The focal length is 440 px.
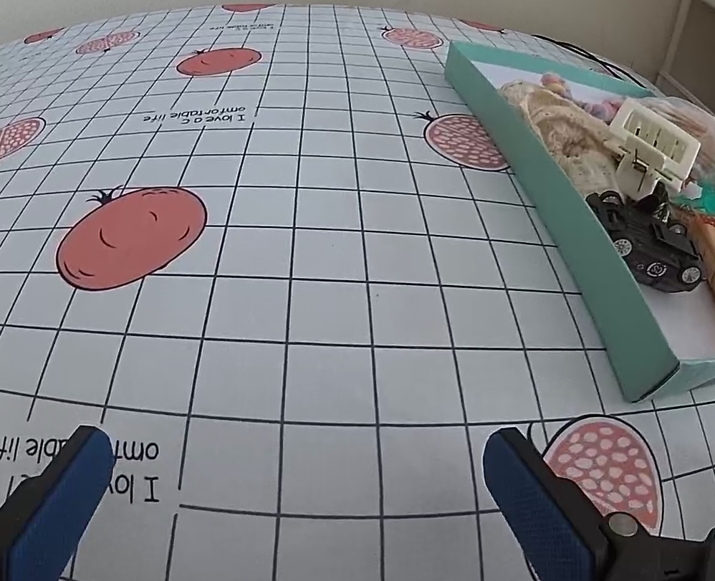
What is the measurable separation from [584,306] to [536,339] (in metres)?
0.035

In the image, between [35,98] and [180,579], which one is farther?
[35,98]

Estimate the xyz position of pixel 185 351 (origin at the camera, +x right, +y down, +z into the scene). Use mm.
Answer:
(-58, 21, 139)

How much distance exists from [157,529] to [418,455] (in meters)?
0.079

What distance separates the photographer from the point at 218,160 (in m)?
0.214

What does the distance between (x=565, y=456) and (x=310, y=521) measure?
8.6 centimetres

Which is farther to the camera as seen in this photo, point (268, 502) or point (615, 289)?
point (615, 289)

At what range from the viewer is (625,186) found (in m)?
0.197

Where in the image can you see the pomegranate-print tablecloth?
[226,278]

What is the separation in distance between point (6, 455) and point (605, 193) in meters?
0.267

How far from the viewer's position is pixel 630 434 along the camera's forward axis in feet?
0.446

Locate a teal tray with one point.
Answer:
[570,212]

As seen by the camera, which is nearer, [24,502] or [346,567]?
[24,502]

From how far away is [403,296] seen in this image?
166 millimetres

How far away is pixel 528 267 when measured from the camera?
0.186 m

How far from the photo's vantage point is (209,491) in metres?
0.110

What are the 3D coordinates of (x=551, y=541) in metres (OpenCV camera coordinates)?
(0.040, 0.048, 0.071)

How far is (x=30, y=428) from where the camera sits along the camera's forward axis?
0.110 metres

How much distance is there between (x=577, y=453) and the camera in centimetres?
13.0
